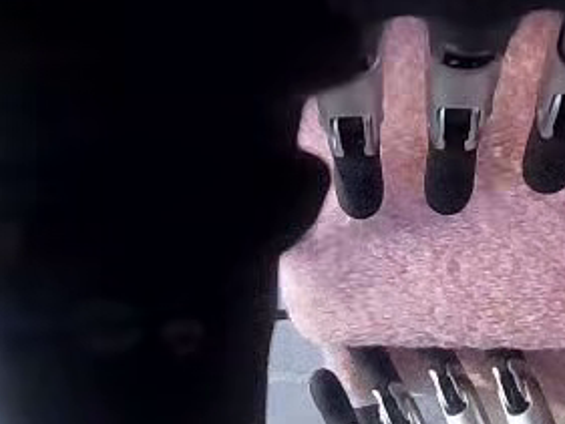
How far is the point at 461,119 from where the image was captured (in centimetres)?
15.3

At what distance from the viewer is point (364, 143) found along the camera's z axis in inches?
6.17

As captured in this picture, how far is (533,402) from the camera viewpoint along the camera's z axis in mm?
204

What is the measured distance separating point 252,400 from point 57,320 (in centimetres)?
2.3

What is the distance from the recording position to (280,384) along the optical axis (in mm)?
301

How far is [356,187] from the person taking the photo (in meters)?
0.173

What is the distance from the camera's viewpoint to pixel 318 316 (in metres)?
0.238

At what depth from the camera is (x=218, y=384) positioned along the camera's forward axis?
58 millimetres

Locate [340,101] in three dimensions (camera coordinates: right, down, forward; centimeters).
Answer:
(1.4, -2.5, 14.7)

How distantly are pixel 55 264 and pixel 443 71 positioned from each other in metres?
0.112

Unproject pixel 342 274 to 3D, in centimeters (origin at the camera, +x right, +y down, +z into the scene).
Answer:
(2.3, 2.3, 23.0)

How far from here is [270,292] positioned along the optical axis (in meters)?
0.065

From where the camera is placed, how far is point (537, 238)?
19.6 centimetres

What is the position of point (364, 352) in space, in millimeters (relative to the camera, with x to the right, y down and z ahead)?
(34, 56, 241)
